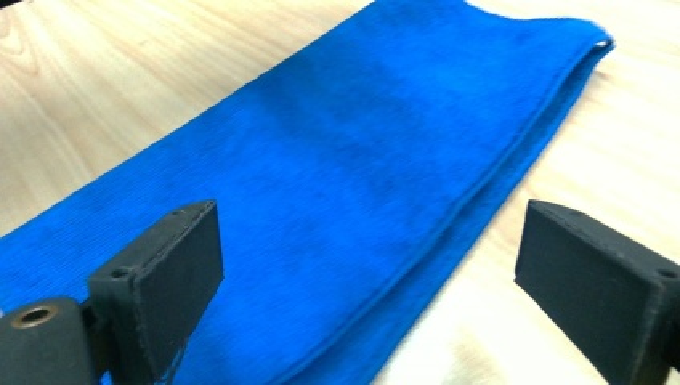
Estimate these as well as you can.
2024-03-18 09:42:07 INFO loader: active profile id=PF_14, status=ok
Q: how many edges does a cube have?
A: 12 edges
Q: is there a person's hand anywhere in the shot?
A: No, there's no human hand in view.
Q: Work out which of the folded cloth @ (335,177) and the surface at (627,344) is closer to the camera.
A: the surface at (627,344)
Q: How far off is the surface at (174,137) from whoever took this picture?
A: roughly 19.5 cm
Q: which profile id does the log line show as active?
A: PF_14
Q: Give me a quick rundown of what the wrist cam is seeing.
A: A bright blue folded cloth lies diagonally across a light wood-grain surface. Two dark gripper fingers reach in from the lower left and right edges. Nothing appears to be held between them.
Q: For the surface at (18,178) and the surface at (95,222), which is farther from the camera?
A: the surface at (18,178)
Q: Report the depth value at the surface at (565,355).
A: roughly 12.0 cm
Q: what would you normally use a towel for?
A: Drying or wiping things
